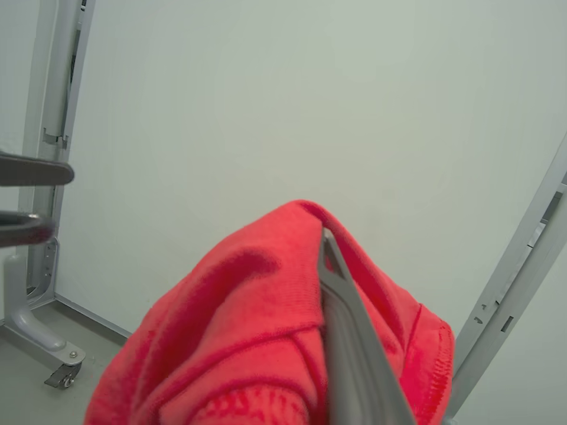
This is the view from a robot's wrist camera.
Question: How far is point <433, 294> from where the picture was taken? In cm, please. Tell me briefly.
Answer: Close to 48.0 cm.

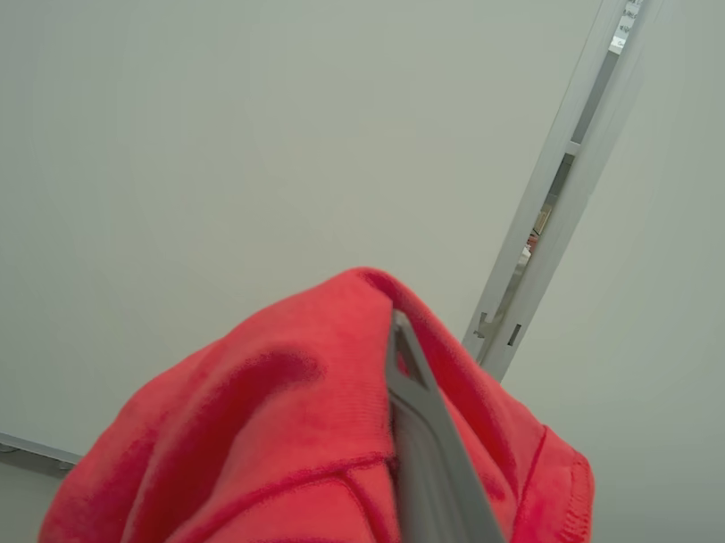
Question: How far is point <541, 255> from where the picture was taken? In cm, please. Tell me briefly.
Answer: Close to 54.2 cm.

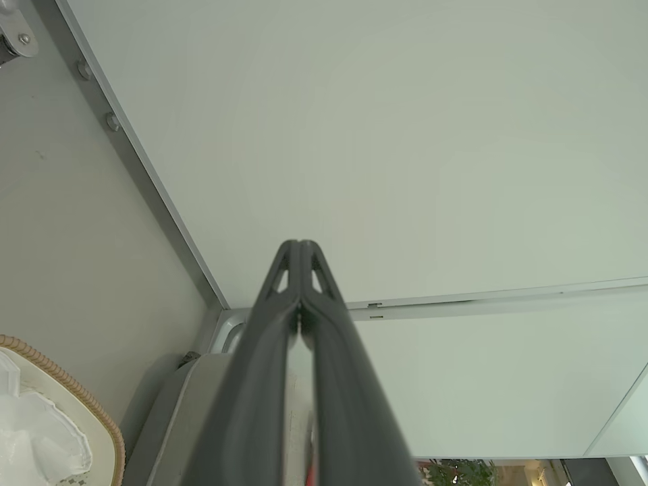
Question: How far is point <246, 171> from where the picture was taken? In cm, please. Tell me briefly.
Answer: Close to 64.3 cm.

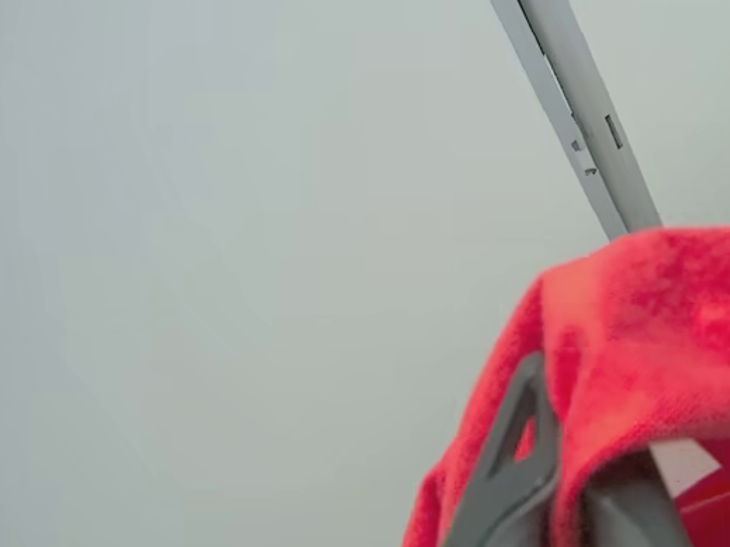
Question: How far is point <218, 232> from where the picture was taken? In cm, please. Tell me briefly.
Answer: Close to 45.7 cm.

